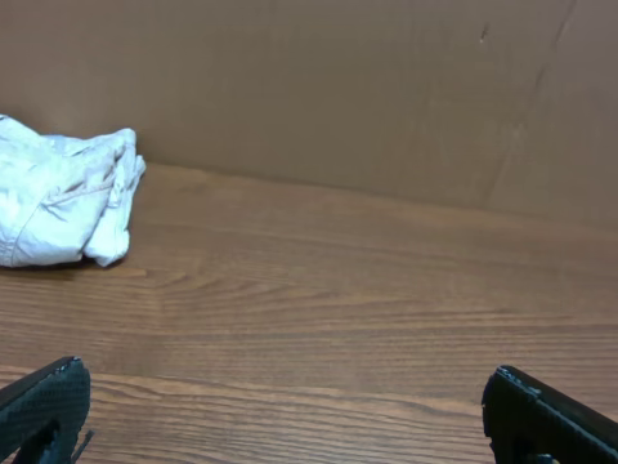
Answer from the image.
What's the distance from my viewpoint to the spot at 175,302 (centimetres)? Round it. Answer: 36cm, roughly.
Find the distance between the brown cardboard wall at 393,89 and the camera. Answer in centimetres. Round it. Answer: It's roughly 57cm from the lens.
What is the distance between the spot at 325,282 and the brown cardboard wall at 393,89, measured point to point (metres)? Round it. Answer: Best guess: 0.30m.
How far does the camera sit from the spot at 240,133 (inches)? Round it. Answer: 23in or so.
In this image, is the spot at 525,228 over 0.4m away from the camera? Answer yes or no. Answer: yes
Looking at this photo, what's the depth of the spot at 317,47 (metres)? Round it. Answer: Somewhere near 0.54m.
